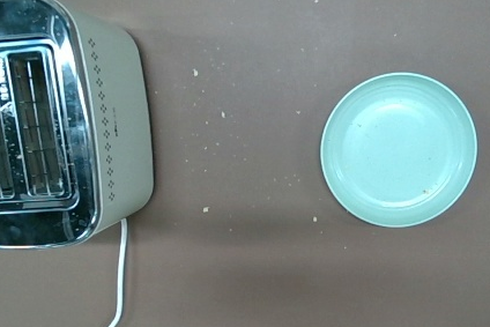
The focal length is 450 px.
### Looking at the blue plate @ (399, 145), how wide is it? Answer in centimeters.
About 19.6 cm.

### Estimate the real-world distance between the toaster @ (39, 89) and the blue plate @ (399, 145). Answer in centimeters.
About 41.9 cm.

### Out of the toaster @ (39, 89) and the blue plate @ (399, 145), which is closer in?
The toaster.

